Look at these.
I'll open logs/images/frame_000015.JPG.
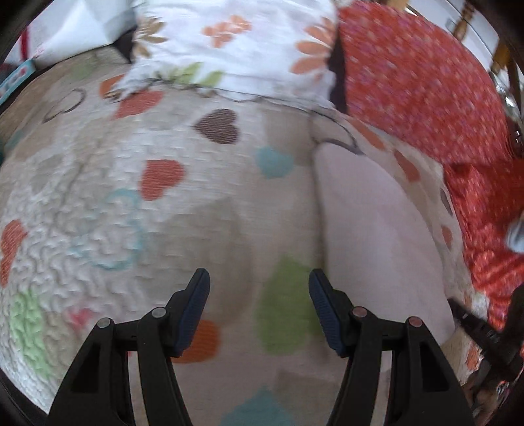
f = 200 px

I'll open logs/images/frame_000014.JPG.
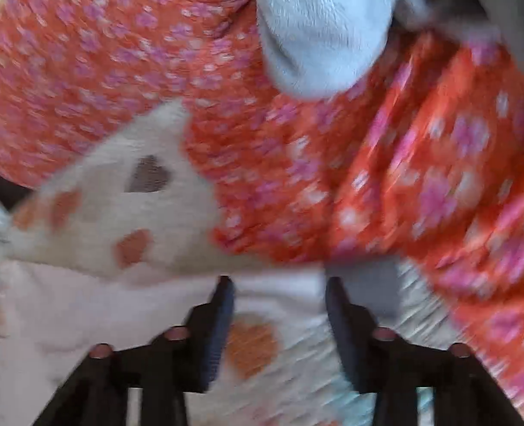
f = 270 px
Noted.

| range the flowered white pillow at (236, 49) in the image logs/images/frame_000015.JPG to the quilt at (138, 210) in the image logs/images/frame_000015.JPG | 29 cm |
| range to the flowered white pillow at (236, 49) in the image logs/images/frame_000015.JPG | 24 cm |
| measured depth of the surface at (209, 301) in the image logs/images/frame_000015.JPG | 16 cm |
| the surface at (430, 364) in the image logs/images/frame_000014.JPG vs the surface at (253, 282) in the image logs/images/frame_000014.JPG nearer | the surface at (430, 364) in the image logs/images/frame_000014.JPG |
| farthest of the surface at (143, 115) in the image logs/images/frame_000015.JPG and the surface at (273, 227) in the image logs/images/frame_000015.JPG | the surface at (143, 115) in the image logs/images/frame_000015.JPG |
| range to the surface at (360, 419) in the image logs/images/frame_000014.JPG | 17 cm |
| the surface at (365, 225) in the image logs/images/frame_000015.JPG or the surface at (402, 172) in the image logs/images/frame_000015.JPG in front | the surface at (365, 225) in the image logs/images/frame_000015.JPG |
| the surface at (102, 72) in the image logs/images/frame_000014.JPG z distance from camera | 36 cm |
